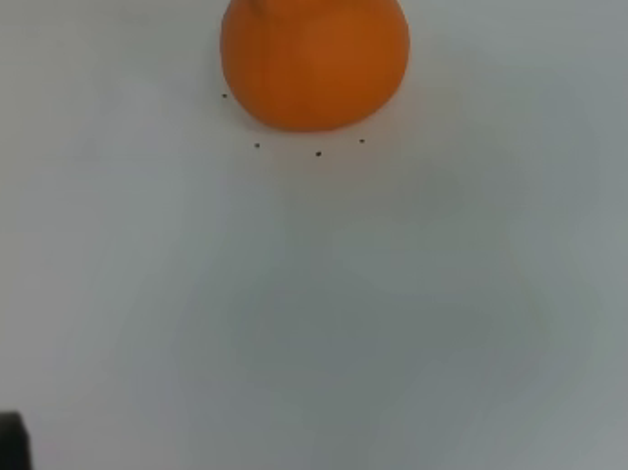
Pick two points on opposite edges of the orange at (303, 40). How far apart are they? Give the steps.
Real size ~ 8.3 cm
Opposite edges: (231, 4), (398, 87)
Apparent size = sqrt((398 - 231)**2 + (87 - 4)**2) = 186 px
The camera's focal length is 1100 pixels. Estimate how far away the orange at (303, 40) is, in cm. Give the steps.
Distance from the camera = focal length * real size / apparent size = 1100 * 8.3 / 186 = 49.1 cm
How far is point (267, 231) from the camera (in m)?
0.480
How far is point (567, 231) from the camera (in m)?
0.475
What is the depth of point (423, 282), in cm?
45.8
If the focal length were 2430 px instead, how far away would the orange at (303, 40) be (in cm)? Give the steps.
Distance from the camera = focal length * real size / apparent size = 2430 * 8.3 / 186 = 108.4 cm
